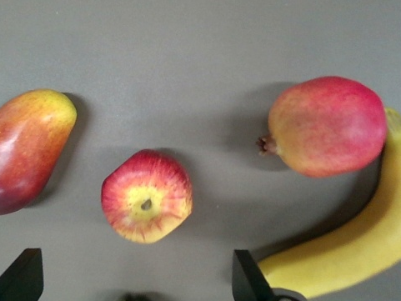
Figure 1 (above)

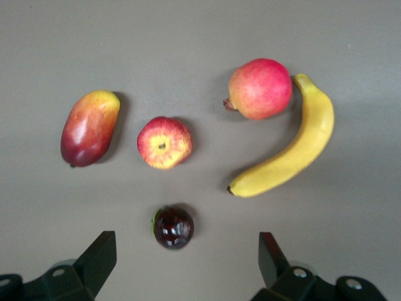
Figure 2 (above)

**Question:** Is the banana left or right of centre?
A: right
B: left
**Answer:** A

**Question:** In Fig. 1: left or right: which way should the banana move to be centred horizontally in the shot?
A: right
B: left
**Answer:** B

